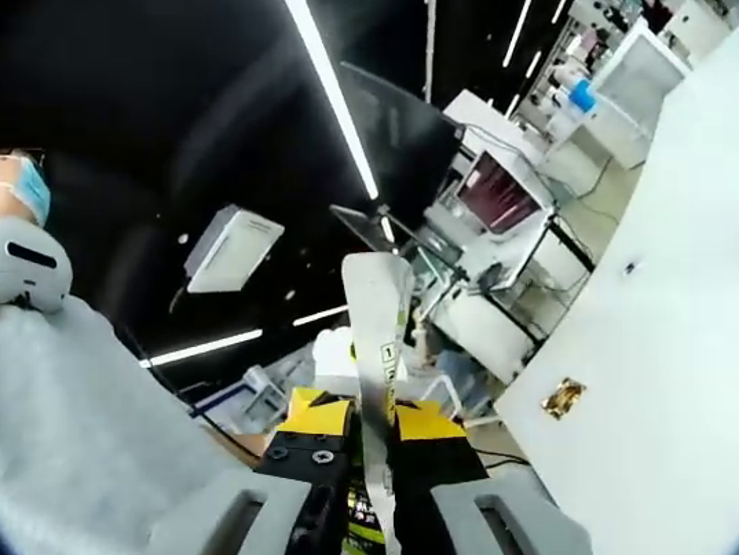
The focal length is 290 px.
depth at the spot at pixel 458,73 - 366 cm
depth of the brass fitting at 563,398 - 33 cm
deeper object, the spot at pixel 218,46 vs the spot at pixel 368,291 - The spot at pixel 218,46
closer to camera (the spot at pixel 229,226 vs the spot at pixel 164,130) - The spot at pixel 164,130
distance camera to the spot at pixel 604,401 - 24 cm
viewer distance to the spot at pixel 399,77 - 295 cm
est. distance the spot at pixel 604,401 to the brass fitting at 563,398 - 9 cm
